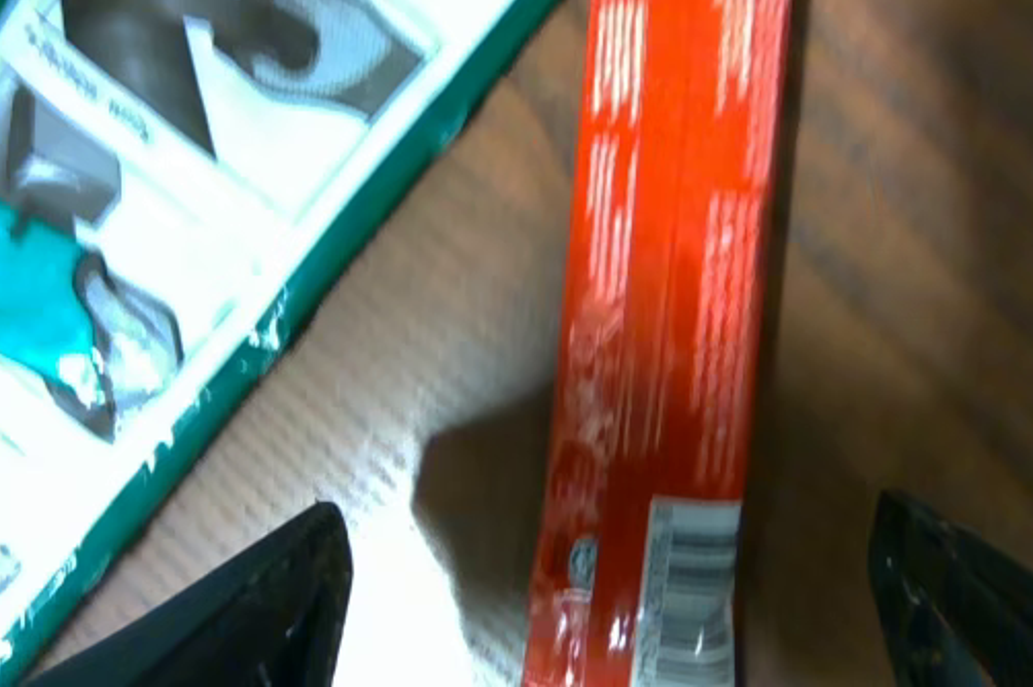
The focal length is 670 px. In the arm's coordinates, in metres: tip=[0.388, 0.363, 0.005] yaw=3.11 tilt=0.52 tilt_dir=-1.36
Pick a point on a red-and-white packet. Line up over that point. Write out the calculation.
Red-and-white packet: pixel (632, 585)
Going straight down, the gripper lands at: (597, 556)
Error right in the picture: about 0.005 m
Error up in the picture: about -0.004 m
Picture right, in the arm's axes = (cos(yaw), sin(yaw)) = (cos(3.11), sin(3.11)) = (-1.000, 0.032)
Picture up, in the arm's axes = (-sin(yaw), cos(yaw)) = (-0.032, -1.000)
Move = error right * picture right + error up * picture up = 0.005 * (-1.000, 0.032) + (-0.004) * (-0.032, -1.000) = (-0.005, 0.004) m
Target = tip + move = (0.388, 0.363) + (-0.005, 0.004) = (0.383, 0.367) m
Distance to move = sqrt((-0.005)^2 + 0.004^2) = 0.006 m
Lined up before the move (within 0.02 m)? 0.006 < 0.02, so yes
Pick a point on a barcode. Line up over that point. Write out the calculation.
Barcode: pixel (682, 632)
Going straight down, the gripper lands at: (597, 556)
Error right in the picture: about 0.011 m
Error up in the picture: about -0.011 m
Picture right, in the arm's axes = (cos(yaw), sin(yaw)) = (cos(3.11), sin(3.11)) = (-1.000, 0.032)
Picture up, in the arm's axes = (-sin(yaw), cos(yaw)) = (-0.032, -1.000)
Move = error right * picture right + error up * picture up = 0.011 * (-1.000, 0.032) + (-0.011) * (-0.032, -1.000) = (-0.011, 0.011) m
Target = tip + move = (0.388, 0.363) + (-0.011, 0.011) = (0.377, 0.374) m
Distance to move = sqrt((-0.011)^2 + 0.011^2) = 0.016 m
Lined up before the move (within 0.02 m)? 0.016 < 0.02, so yes
